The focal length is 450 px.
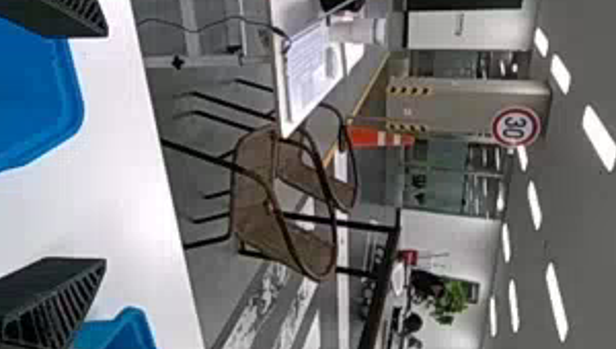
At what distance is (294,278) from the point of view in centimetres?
398.2

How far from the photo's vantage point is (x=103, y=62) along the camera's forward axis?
18.96 inches

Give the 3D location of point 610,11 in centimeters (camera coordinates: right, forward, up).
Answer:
(329.2, 507.4, 179.6)

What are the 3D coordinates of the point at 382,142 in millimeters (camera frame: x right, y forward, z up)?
(830, 5122, 366)

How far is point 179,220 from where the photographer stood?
206.9cm

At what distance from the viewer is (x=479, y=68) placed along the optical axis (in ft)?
31.430

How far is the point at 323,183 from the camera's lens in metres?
1.963

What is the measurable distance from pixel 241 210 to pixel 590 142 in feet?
17.075

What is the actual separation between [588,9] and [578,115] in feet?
4.443

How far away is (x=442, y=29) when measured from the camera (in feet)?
30.627

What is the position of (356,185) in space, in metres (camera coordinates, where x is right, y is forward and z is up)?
(0.245, 2.371, -0.056)

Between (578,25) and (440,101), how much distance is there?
2.382 meters

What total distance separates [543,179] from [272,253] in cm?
709.2

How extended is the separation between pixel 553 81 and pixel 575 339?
4012 millimetres

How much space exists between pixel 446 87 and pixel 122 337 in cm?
823.0

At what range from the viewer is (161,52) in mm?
1808

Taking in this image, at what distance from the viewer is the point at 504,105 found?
7843 millimetres

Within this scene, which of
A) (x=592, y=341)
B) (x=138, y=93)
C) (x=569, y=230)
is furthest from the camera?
(x=569, y=230)

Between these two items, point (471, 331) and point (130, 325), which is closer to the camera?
point (130, 325)

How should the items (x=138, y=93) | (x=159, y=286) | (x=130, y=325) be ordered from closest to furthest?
(x=130, y=325) → (x=138, y=93) → (x=159, y=286)

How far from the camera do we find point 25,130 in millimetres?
333

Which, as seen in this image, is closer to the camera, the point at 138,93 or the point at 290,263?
the point at 138,93

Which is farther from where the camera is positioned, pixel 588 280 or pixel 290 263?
pixel 588 280
